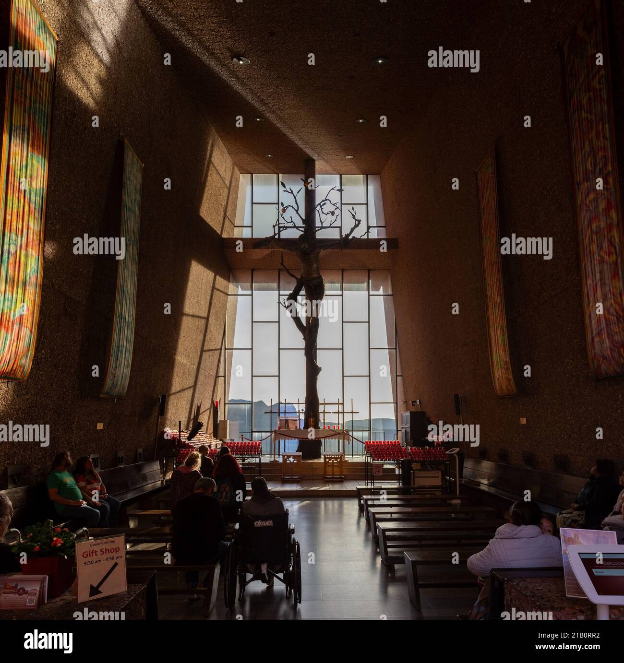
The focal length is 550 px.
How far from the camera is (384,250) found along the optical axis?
15.9 m

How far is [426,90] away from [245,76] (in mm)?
3842

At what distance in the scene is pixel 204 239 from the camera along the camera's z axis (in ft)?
45.5

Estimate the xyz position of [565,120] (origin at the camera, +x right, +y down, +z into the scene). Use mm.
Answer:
(2658, -2214, 5809)

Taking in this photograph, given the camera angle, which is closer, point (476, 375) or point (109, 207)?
point (109, 207)

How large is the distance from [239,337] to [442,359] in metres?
7.63

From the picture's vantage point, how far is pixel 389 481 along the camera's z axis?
1241 centimetres

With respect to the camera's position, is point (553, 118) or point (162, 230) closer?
point (553, 118)

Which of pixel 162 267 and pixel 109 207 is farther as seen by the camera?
pixel 162 267

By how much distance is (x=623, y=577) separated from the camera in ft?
6.75

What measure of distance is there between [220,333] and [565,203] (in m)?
11.6

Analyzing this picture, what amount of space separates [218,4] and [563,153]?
246 inches

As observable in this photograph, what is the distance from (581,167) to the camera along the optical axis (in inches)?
214

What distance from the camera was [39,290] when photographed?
17.7ft

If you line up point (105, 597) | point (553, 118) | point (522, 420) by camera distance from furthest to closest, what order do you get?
point (522, 420) > point (553, 118) > point (105, 597)

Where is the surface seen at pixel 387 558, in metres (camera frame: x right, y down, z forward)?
(0.69, 2.06, 5.02)

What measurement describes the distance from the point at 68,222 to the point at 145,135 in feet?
11.0

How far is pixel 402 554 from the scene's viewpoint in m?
5.08

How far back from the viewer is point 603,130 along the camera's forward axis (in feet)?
16.5

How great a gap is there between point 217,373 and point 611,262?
13111 mm

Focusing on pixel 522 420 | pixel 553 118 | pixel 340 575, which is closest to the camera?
pixel 340 575

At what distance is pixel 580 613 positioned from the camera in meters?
2.17

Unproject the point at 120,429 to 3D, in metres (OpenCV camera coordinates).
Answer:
(-2.89, 1.48, 8.34)
